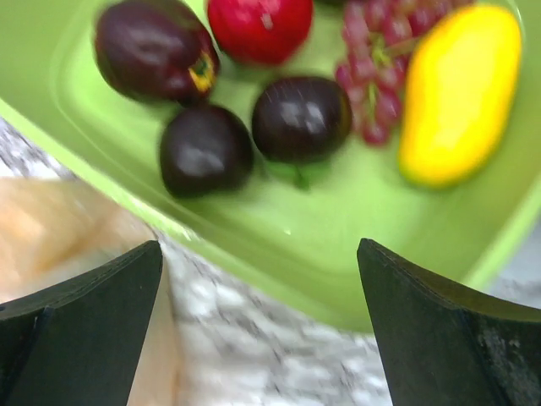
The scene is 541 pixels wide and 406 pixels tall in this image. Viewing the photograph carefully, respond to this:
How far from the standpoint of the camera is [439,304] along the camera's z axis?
78mm

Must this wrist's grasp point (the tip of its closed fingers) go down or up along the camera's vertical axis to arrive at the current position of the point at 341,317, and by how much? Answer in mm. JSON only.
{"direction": "down", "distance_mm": 35}

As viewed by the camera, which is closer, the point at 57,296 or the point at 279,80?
the point at 57,296

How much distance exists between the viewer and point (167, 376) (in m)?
0.22

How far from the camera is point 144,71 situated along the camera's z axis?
0.20 m

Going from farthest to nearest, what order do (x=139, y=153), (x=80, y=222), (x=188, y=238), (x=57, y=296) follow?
(x=139, y=153)
(x=80, y=222)
(x=188, y=238)
(x=57, y=296)

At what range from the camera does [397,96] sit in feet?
0.71

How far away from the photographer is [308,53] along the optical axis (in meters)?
0.26

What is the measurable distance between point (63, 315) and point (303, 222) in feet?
0.57

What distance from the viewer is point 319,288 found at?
19.9cm

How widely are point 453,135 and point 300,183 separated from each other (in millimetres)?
101

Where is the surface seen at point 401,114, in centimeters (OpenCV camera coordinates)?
(8.4, -5.9, 21.6)

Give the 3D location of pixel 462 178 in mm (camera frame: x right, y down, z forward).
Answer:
(118, -16, 205)

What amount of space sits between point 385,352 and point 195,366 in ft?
0.52

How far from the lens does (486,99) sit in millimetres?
187

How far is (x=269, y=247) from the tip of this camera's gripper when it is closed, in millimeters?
81

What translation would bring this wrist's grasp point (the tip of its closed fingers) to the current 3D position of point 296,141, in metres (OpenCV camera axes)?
(0.019, -0.055, 0.038)

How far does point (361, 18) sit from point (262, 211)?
0.15 m

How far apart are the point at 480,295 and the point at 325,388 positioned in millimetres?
170

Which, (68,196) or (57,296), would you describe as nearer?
(57,296)

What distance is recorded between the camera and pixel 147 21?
20.0 centimetres

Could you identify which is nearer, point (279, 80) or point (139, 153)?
point (279, 80)

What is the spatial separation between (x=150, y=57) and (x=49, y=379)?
0.18 metres

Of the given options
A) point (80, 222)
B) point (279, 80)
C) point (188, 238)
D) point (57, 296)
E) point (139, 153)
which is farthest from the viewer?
point (139, 153)

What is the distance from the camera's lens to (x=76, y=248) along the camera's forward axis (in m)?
0.21

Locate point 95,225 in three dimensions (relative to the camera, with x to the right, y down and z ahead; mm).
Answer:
(-126, 15, 234)

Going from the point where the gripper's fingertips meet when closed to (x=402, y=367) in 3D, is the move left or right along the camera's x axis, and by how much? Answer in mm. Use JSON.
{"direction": "right", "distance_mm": 46}
